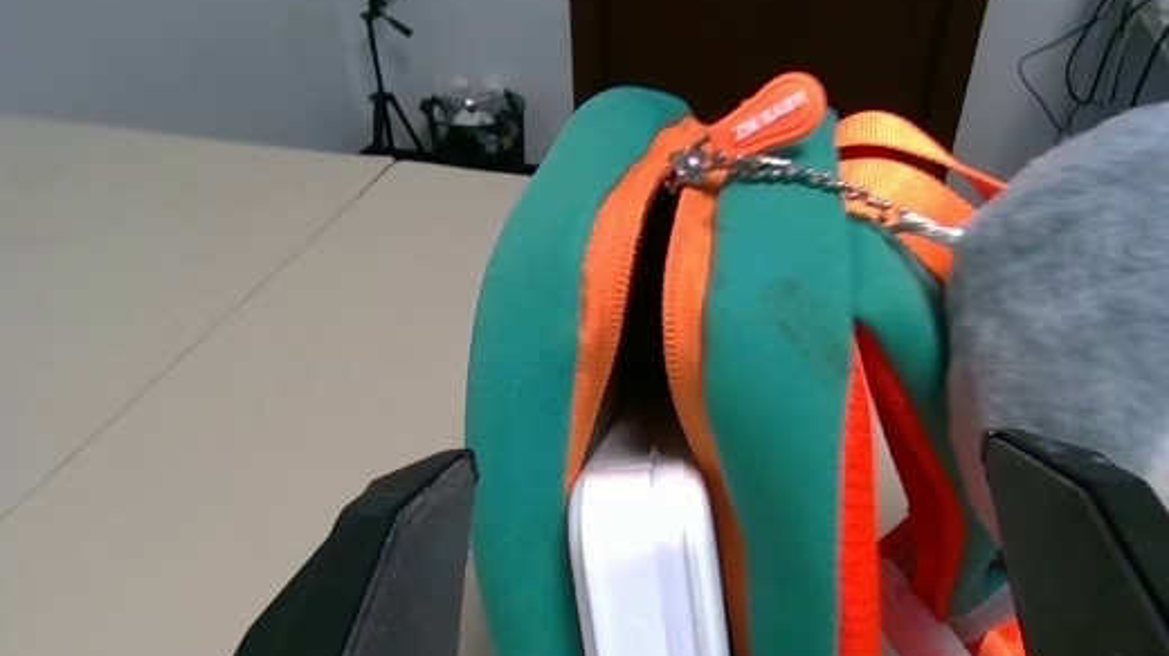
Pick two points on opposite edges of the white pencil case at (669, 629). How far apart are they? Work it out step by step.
True span ≈ 2.7 cm
Endpoints: (582, 642), (725, 622)
Span in the image = √((725 - 582)² + (642 - 622)²) = 144 px
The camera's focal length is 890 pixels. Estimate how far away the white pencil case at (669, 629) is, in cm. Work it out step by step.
Distance from the camera = focal length · true span / span in the image = 890 · 2.7 / 144 = 16.7 cm
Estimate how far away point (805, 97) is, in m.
0.180
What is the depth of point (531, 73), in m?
2.318
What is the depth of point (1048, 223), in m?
0.155
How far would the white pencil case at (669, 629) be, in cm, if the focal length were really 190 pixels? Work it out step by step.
Distance from the camera = focal length · true span / span in the image = 190 · 2.7 / 144 = 3.6 cm
